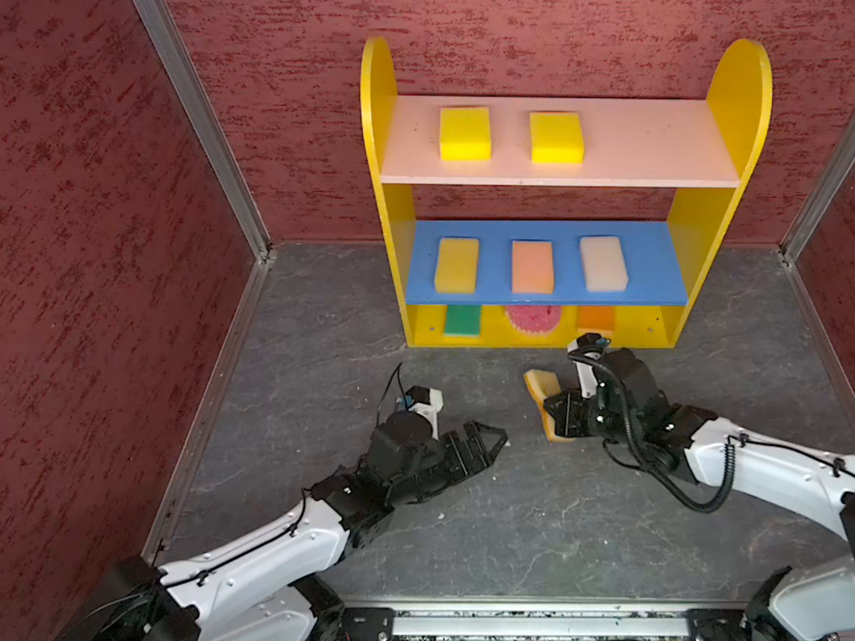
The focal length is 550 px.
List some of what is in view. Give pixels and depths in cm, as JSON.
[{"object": "green yellow sponge", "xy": [462, 320], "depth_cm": 107.1}, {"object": "dark yellow sponge", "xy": [456, 269], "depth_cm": 98.0}, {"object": "smiley face sponge", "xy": [529, 320], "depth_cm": 104.8}, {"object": "salmon pink sponge", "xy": [532, 261], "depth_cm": 98.3}, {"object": "pale pink sponge", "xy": [604, 262], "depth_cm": 99.1}]
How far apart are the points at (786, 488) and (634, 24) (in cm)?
72.0
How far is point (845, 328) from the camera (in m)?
1.10
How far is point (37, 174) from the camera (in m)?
0.67
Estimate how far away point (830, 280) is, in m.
1.15
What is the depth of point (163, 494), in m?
0.93
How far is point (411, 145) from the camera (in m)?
0.81
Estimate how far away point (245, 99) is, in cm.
100.1
